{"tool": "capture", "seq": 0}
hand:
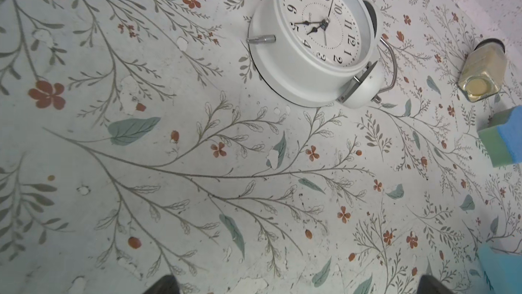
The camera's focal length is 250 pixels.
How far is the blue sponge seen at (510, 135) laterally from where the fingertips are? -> Right by 32.1 centimetres.
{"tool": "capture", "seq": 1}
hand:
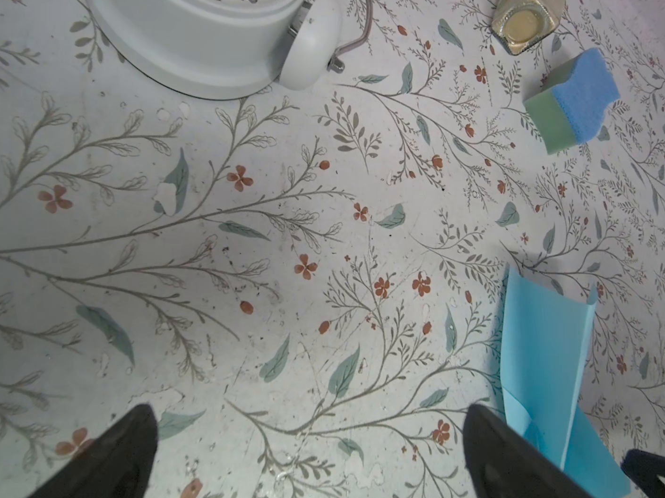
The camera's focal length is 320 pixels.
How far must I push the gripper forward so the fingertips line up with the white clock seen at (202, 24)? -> Around 10.1 centimetres.
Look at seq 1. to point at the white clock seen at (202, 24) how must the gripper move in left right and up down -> Left by 4.4 centimetres and up by 10.4 centimetres.
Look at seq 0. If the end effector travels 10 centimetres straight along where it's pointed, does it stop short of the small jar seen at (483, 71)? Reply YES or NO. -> YES.
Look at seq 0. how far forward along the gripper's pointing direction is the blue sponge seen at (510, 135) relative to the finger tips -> Around 26.7 centimetres.
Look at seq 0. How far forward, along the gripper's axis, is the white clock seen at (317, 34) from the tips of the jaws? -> Around 17.3 centimetres.
